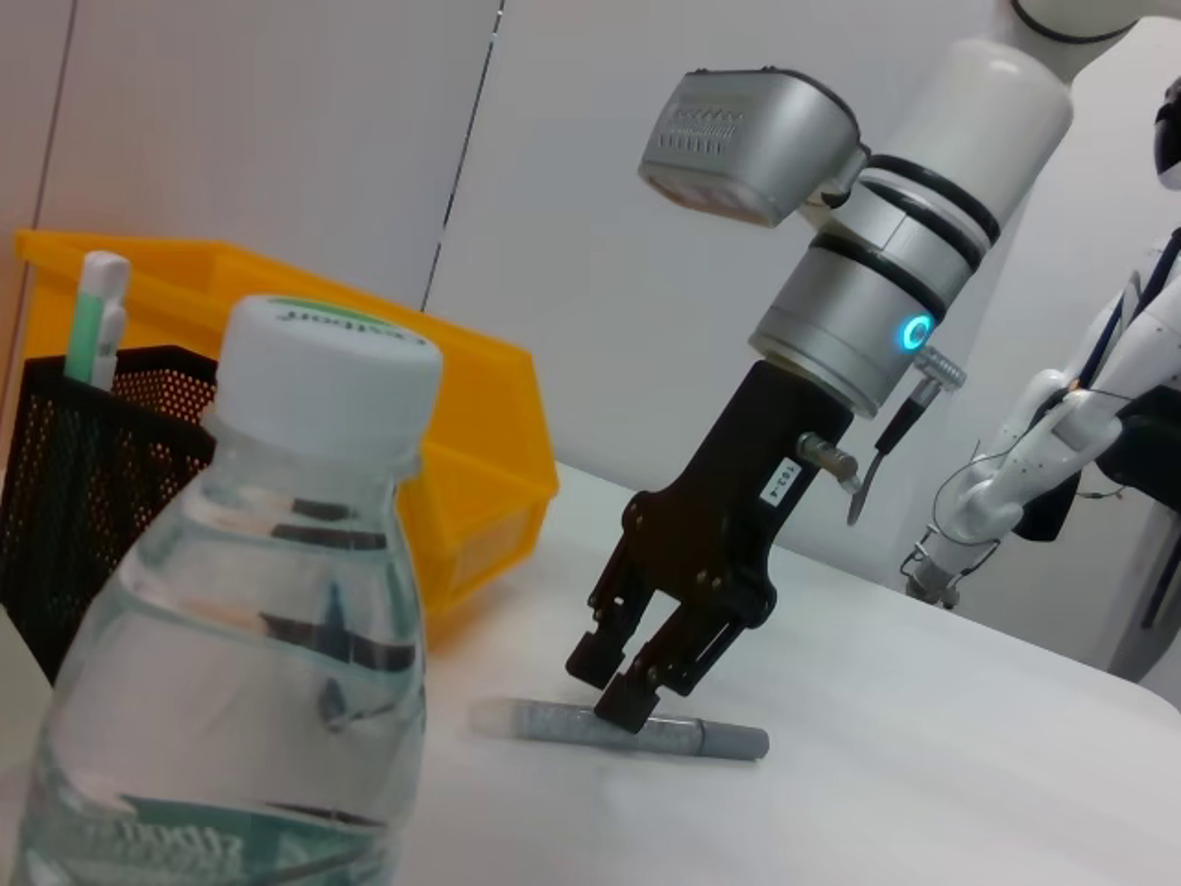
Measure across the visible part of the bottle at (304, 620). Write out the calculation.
Actual size ≈ 4.6 cm
Opposite edges: (110, 582), (421, 643)
Apparent size = √((421 - 110)² + (643 - 582)²) = 317 px
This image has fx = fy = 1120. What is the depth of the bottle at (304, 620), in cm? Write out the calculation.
Distance from the camera = focal length · actual size / apparent size = 1120 · 4.6 / 317 = 16.3 cm
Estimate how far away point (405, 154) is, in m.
0.770
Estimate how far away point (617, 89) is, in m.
0.807
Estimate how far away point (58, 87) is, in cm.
48.0
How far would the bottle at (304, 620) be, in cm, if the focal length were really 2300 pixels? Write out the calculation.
Distance from the camera = focal length · actual size / apparent size = 2300 · 4.6 / 317 = 33.4 cm
